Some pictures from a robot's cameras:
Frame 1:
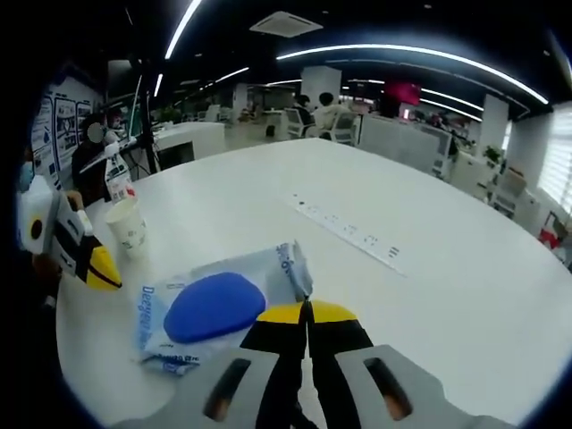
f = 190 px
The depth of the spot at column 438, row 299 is 19.7 centimetres.
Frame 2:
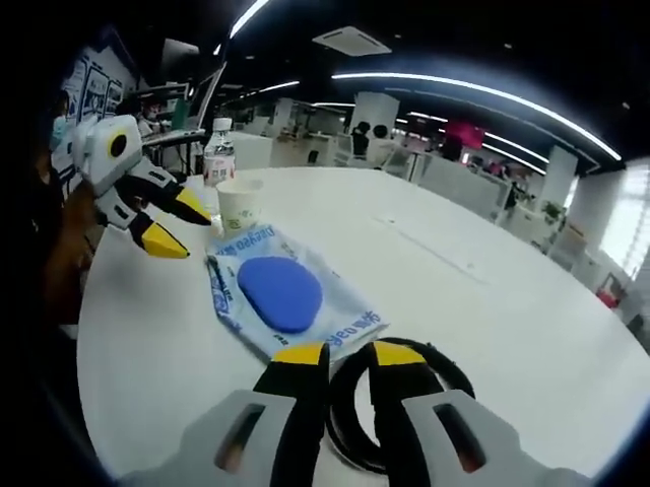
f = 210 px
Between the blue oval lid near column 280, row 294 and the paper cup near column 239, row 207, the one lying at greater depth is the paper cup.
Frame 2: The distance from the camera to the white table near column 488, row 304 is 28.4 centimetres.
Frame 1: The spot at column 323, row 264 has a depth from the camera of 25.0 centimetres.
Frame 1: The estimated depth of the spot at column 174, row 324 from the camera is 11.7 centimetres.
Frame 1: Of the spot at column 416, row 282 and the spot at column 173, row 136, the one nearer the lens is the spot at column 416, row 282.
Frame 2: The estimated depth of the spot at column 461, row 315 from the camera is 25.5 centimetres.
